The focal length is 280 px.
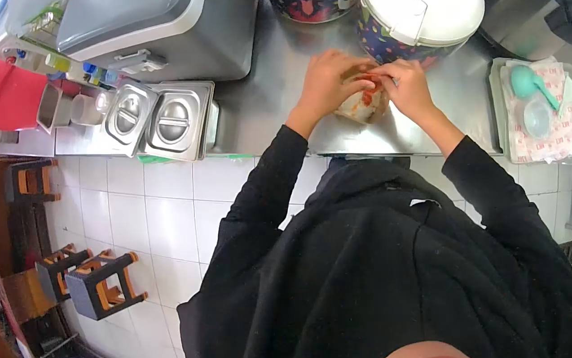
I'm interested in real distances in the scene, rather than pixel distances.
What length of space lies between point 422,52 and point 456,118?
0.23 metres

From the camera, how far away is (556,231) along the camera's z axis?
121.0 cm

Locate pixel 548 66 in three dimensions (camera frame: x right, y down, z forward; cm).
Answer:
(75.9, -32.3, 48.1)

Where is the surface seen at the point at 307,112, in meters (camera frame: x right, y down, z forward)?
(0.033, -0.106, 0.432)

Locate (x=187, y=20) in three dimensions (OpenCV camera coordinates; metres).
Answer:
(-0.149, -0.212, 0.323)

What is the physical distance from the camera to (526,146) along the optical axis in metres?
0.52

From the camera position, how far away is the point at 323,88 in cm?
41.1

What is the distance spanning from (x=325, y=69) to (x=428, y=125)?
189mm

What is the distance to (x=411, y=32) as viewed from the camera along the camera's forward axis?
378 mm

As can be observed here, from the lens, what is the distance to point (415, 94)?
0.39 metres

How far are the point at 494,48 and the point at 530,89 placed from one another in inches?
5.96

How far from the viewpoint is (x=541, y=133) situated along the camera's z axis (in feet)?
1.57

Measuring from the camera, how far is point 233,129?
71.3cm

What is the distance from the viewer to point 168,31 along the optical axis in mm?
323

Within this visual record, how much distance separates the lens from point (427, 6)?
0.34 m
